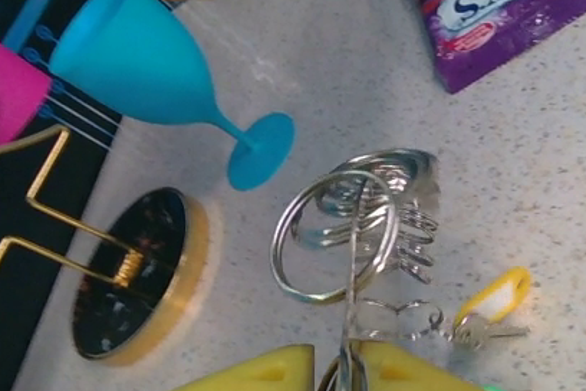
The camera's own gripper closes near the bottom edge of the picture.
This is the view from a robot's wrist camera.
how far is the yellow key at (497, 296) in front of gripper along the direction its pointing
139 millimetres or so.
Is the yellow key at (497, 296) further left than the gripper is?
No
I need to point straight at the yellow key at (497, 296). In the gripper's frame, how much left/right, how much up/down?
Move 77 millimetres right and 96 millimetres down.
